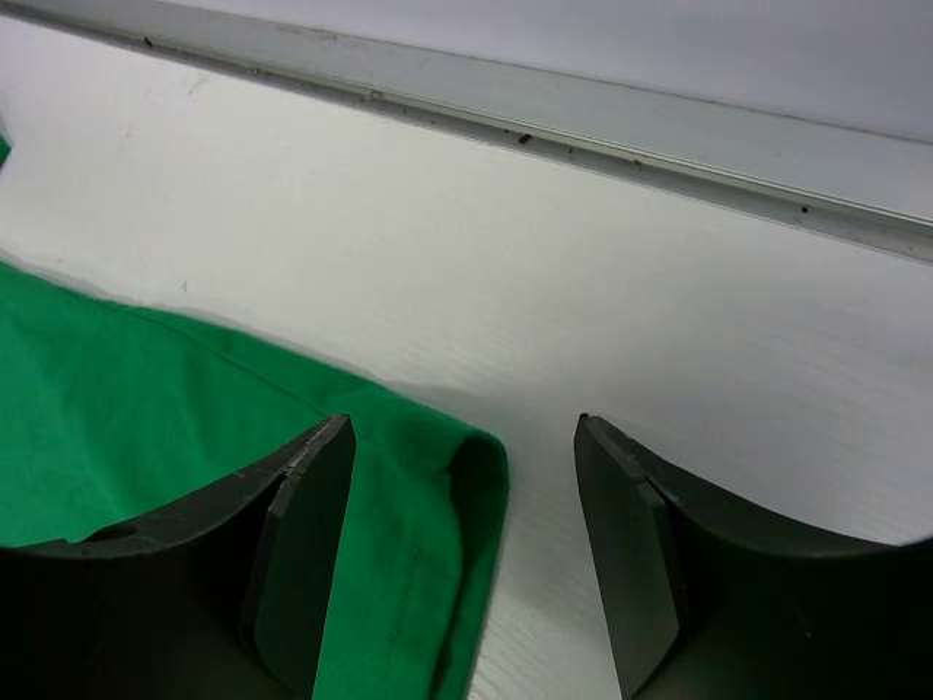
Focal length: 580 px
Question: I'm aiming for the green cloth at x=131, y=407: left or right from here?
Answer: Left.

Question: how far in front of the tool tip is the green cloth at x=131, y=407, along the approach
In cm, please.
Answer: 5.0 centimetres.

